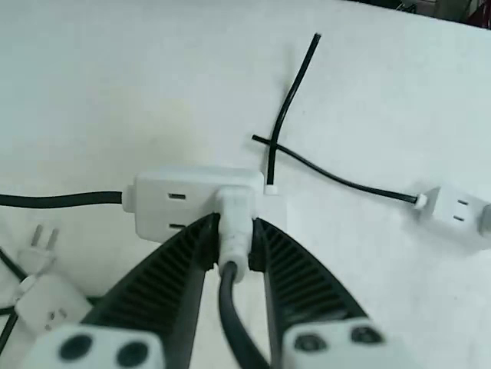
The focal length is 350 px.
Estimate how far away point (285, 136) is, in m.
0.278
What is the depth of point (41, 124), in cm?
29.4
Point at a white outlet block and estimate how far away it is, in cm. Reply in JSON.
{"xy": [177, 201], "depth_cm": 15.9}
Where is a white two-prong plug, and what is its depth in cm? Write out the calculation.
Location: (234, 231)
Edge pixels: (219, 234), (252, 234)
Apparent size = 252 - 219 = 33 px
True size ≈ 1.2 cm
Distance = focal length * true size / apparent size = 350 * 1.2 / 33 = 12.7 cm
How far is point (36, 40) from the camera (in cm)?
32.2
